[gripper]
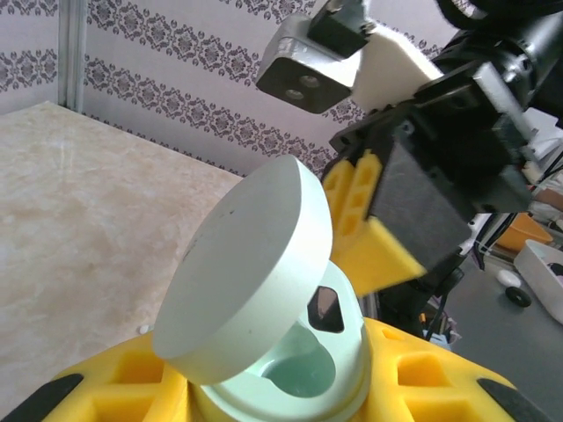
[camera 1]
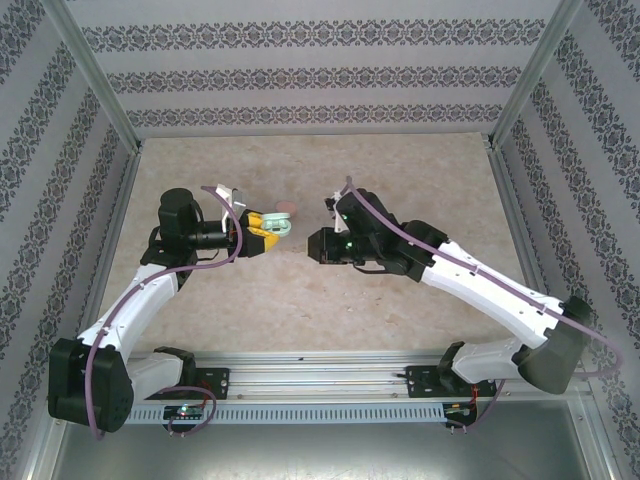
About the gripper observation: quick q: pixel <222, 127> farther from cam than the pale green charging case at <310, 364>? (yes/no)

Yes.

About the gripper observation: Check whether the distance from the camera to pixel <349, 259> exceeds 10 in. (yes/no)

No.

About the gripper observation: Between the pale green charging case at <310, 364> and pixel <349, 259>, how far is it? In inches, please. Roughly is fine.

3 in.

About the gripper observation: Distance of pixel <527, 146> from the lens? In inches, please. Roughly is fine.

6 in.

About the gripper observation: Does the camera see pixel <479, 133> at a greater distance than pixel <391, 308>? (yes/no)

No.

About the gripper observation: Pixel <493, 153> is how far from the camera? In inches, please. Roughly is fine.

6 in.

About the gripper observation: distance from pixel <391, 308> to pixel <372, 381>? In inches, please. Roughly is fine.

20 in.

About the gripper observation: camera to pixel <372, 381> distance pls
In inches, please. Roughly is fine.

3 in.

